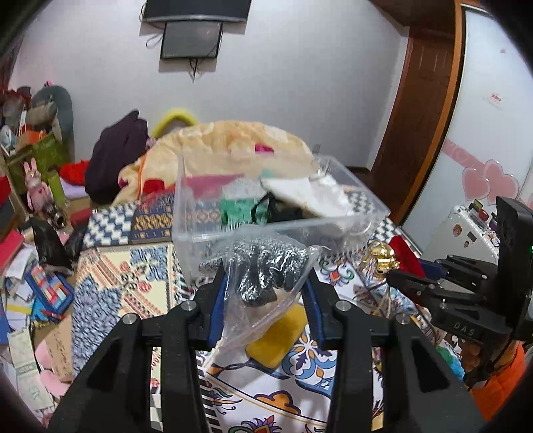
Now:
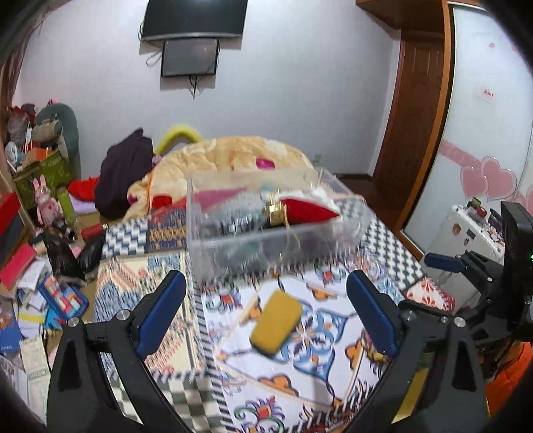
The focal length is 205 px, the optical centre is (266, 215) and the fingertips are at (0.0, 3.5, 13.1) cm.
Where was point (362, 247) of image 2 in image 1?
[370, 245]
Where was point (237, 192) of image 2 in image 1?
[234, 178]
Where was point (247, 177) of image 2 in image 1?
[245, 162]
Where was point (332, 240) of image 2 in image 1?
[340, 236]
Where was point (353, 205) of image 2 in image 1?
[361, 198]
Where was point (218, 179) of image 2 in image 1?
[213, 163]
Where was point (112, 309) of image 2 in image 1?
[90, 308]
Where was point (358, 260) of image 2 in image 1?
[366, 260]
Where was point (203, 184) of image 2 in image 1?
[197, 168]
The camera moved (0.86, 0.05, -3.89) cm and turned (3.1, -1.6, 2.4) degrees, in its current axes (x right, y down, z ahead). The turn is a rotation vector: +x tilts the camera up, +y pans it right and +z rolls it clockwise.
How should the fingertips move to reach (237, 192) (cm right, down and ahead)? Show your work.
In image 1: (234, 178)
Lens distortion: small
Without the rotation = (234, 178) rotated by (-3.1, 1.6, -2.4) degrees = (239, 191)
Parallax in x = 239 - 237 = 2 px, too small to triangulate
Estimated depth ~ 35.2 cm
Right of the camera = (x - centre x) * depth / focal length = (237 - 266) * 35.2 / 205 = -5.0 cm
Down from the camera = (y - centre y) * depth / focal length = (192 - 215) * 35.2 / 205 = -3.9 cm
Offset = (right, down, depth) - fingertips = (-5.0, -3.9, 35.2) - (0.0, 3.5, 13.1) = (-5.0, -7.4, 22.1) cm
Between the fingers? no
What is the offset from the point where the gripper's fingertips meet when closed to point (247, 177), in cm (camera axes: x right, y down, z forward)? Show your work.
In image 1: (245, 162)
Lens distortion: small
Without the rotation = (245, 162) rotated by (-3.1, 1.6, -2.4) degrees = (249, 175)
Parallax in x = 249 - 247 = 2 px, too small to triangulate
Estimated depth ~ 34.4 cm
Right of the camera ~ -3.3 cm
Down from the camera ~ -6.5 cm
Offset = (right, down, depth) - fingertips = (-3.3, -6.5, 34.4) - (0.0, 3.5, 13.1) = (-3.3, -10.0, 21.3) cm
Between the fingers? no
